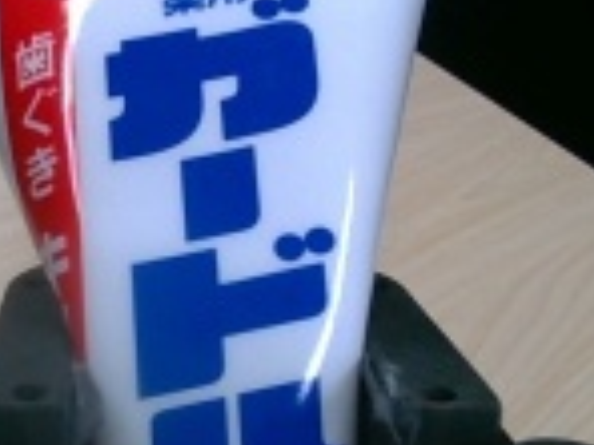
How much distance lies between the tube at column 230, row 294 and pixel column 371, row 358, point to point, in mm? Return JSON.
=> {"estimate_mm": 16}
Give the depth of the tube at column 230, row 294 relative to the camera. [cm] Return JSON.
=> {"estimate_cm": 8.2}
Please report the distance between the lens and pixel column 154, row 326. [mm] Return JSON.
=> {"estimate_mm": 81}
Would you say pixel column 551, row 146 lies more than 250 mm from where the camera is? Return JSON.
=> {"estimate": true}
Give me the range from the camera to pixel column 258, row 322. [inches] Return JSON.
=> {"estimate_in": 3.3}
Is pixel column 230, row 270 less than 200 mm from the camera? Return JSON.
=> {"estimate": true}
